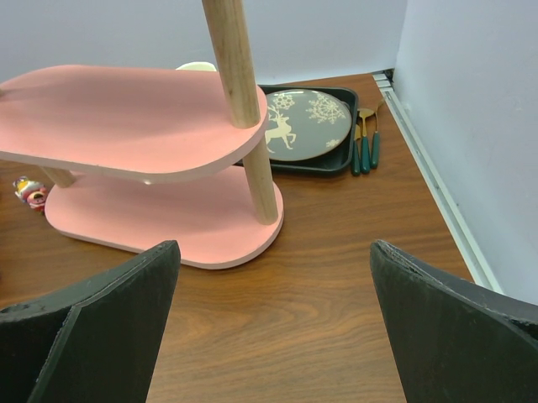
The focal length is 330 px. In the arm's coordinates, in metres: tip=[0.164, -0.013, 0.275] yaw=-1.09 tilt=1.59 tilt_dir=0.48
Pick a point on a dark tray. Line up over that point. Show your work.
Dark tray: pixel (334, 161)
Spot straight below the gripper: (304, 386)
Gap right in the picture ≈ 0.068 m
Gap up in the picture ≈ 0.331 m
Picture right, in the arm's axes = (cos(yaw), sin(yaw)) = (cos(-1.09), sin(-1.09)) = (0.462, -0.887)
Picture up, in the arm's axes = (-sin(yaw), cos(yaw)) = (0.887, 0.462)
Move = gap right × picture right + gap up × picture up = 0.068 × (0.462, -0.887) + 0.331 × (0.887, 0.462) = (0.325, 0.093) m
Target = tip + move = (0.164, -0.013) + (0.325, 0.093) = (0.489, 0.080) m
Distance to move = √(0.325² + 0.093²) = 0.338 m
Lined up before the move (within 0.02 m)? 0.338 ≥ 0.02, so no
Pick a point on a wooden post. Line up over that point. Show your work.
Wooden post: pixel (224, 16)
Spot straight below the gripper: (304, 386)
Gap right in the picture ≈ -0.033 m
Gap up in the picture ≈ 0.184 m
Picture right, in the arm's axes = (cos(yaw), sin(yaw)) = (cos(-1.09), sin(-1.09)) = (0.462, -0.887)
Picture up, in the arm's axes = (-sin(yaw), cos(yaw)) = (0.887, 0.462)
Move = gap right × picture right + gap up × picture up = -0.033 × (0.462, -0.887) + 0.184 × (0.887, 0.462) = (0.148, 0.114) m
Target = tip + move = (0.164, -0.013) + (0.148, 0.114) = (0.312, 0.101) m
Distance to move = √(0.148² + 0.114²) = 0.187 m
Lined up before the move (within 0.02 m)? 0.187 ≥ 0.02, so no
